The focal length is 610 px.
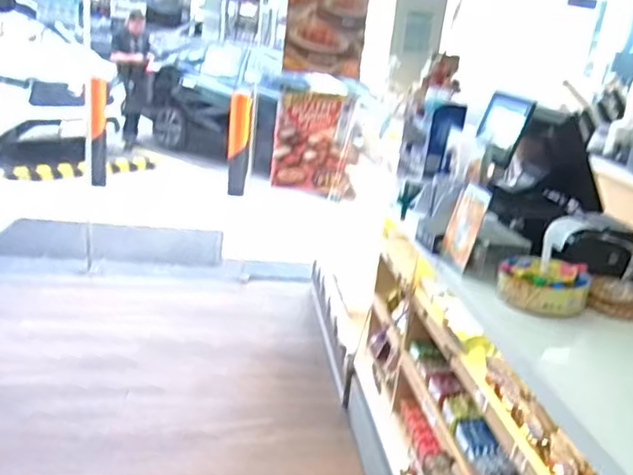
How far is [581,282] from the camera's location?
1322 mm

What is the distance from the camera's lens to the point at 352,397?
8.467 ft

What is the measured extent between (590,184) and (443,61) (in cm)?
92.1

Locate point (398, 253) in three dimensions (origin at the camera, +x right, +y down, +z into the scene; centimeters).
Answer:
(31.2, 6.1, 228.3)

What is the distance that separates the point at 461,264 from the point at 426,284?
17.48 inches

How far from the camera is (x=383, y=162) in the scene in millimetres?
2892

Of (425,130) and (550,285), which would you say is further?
(425,130)

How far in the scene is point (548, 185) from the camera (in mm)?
1637

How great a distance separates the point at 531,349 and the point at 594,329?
0.144 metres

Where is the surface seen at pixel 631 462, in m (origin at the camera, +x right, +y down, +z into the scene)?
(0.642, 0.459, 1.198)

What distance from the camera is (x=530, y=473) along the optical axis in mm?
1164

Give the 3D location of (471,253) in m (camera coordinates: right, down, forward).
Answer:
(0.373, 0.039, 1.435)

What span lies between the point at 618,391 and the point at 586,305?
191mm

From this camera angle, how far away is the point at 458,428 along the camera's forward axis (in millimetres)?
1590

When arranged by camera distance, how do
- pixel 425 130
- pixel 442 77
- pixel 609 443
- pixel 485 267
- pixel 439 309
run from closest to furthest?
1. pixel 609 443
2. pixel 485 267
3. pixel 439 309
4. pixel 425 130
5. pixel 442 77

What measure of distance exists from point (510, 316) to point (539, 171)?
475 mm

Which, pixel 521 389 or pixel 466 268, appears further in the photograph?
pixel 466 268

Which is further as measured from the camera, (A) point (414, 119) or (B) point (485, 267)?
(A) point (414, 119)

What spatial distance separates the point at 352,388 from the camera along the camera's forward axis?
258.8cm

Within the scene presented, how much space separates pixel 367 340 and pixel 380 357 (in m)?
0.102

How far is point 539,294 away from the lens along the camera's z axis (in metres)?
1.259

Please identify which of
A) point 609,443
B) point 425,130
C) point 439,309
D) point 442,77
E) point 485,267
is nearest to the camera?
point 609,443

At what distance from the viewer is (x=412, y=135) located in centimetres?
218.8
